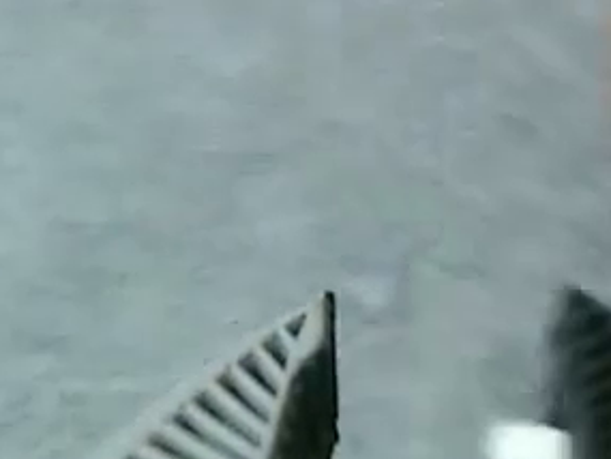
Of the spot at pixel x=597, y=378 and the spot at pixel x=530, y=239, the one farther from the camera is the spot at pixel x=530, y=239.
The photo places the spot at pixel x=121, y=320 at a depth of 287mm.
In camera coordinates, the spot at pixel x=118, y=52 has a depth of 369mm.
The photo places the spot at pixel x=103, y=219 at a depth of 313mm.
